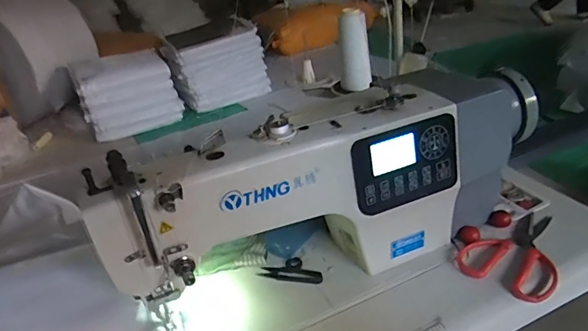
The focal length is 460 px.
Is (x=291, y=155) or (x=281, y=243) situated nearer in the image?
(x=291, y=155)

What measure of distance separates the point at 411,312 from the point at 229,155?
304mm

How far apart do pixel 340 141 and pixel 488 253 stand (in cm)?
29.5

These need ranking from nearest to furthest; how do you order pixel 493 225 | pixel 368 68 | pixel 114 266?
pixel 114 266 → pixel 493 225 → pixel 368 68

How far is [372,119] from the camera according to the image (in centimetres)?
58.1

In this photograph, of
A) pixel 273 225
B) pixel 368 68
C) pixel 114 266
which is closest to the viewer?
pixel 114 266

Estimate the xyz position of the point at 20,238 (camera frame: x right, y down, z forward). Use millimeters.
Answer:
(-1016, 271, 1721)

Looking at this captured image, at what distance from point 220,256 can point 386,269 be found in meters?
0.255

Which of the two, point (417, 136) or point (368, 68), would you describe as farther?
point (368, 68)

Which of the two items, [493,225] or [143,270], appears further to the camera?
[493,225]

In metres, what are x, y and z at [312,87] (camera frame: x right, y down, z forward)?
(0.043, -0.184, 1.105)

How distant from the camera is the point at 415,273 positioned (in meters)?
0.647

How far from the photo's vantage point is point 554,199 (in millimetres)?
770

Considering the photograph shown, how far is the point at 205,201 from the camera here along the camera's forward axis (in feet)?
1.684

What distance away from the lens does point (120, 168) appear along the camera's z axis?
51.1 centimetres

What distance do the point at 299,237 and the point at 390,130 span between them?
0.251 metres

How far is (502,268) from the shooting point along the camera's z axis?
2.074 ft

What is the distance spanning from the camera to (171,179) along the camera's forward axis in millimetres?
500

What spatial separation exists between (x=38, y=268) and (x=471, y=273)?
0.604 m

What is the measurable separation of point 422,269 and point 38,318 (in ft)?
1.673

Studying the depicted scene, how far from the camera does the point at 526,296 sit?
1.961 feet

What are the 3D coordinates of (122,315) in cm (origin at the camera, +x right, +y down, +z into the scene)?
(-22.8, 19.9, 61.6)

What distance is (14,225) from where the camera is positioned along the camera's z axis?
1.723m
